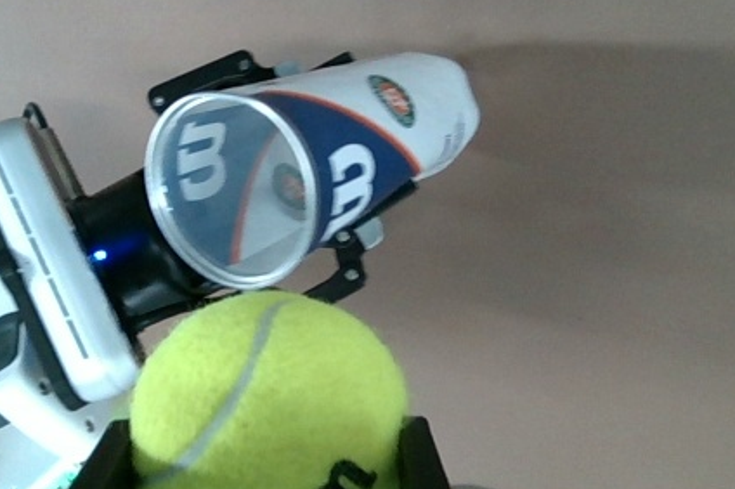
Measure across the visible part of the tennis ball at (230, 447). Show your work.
True span ~ 5.4 cm
Endpoints: (131, 438), (395, 463)
Span in the image = sqrt((395 - 131)**2 + (463 - 438)**2) = 265 px
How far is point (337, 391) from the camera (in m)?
0.129
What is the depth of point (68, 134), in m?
0.676
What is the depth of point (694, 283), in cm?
39.9
